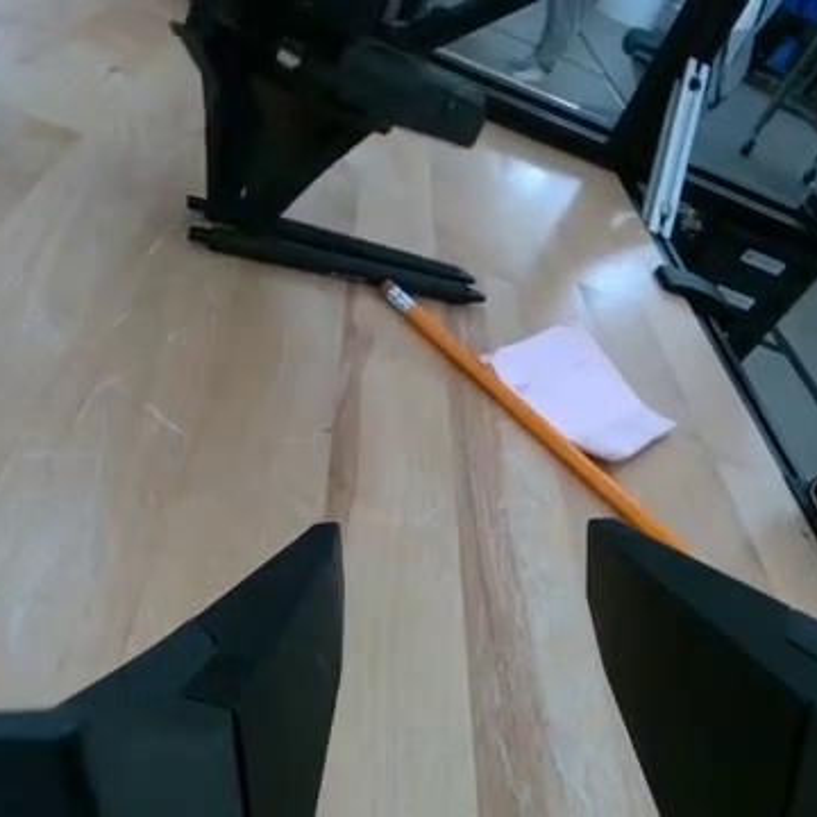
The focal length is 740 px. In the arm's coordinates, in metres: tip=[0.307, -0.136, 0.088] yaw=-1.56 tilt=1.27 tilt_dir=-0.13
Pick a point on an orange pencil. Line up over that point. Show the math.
Orange pencil: pixel (609, 491)
Spot straight below the gripper: (269, 798)
Offset right in the picture: about 0.117 m
Offset up in the picture: about 0.133 m
Picture right, in the arm's axes = (cos(yaw), sin(yaw)) = (cos(-1.56), sin(-1.56)) = (0.011, -1.000)
Picture up, in the arm's axes = (-sin(yaw), cos(yaw)) = (1.000, 0.011)
Move = offset right * picture right + offset up * picture up = 0.117 * (0.011, -1.000) + 0.133 * (1.000, 0.011) = (0.134, -0.116) m
Goal = tip + move = (0.307, -0.136) + (0.134, -0.116) = (0.441, -0.252) m
Distance to move = sqrt(0.134^2 + (-0.116)^2) = 0.177 m
Lined up before the move (within 0.02 m)? 0.177 >= 0.02, so no
